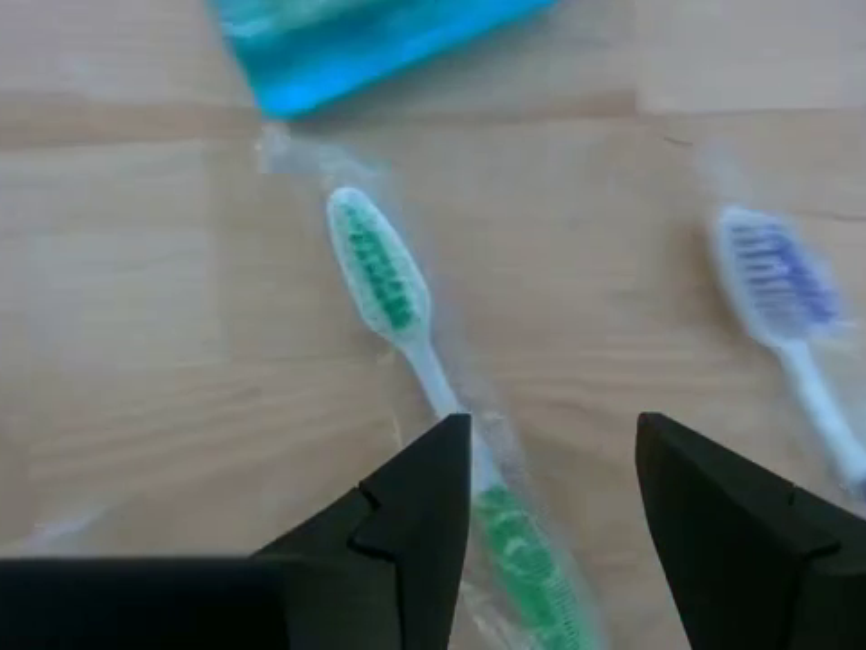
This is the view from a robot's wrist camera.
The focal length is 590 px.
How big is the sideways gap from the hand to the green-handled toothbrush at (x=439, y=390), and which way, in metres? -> My estimate is 0.022 metres to the left.
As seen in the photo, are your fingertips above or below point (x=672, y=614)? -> In the photo, the fingertips are above point (x=672, y=614).
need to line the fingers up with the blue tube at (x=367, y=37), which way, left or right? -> Left!
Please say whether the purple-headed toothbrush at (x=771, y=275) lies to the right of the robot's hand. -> yep
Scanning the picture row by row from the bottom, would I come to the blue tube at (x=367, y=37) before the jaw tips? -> Nope.
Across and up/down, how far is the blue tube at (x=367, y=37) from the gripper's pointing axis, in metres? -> The alignment correction needed for the blue tube at (x=367, y=37) in the gripper frame is 0.036 metres to the left and 0.071 metres up.
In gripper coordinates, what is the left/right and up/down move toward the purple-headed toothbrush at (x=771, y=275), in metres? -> You'd move 0.051 metres to the right and 0.023 metres up.
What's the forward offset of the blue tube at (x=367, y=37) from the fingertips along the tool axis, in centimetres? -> About 3.3 centimetres.
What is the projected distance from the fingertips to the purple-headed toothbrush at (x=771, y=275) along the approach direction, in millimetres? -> Around 29 millimetres to go.
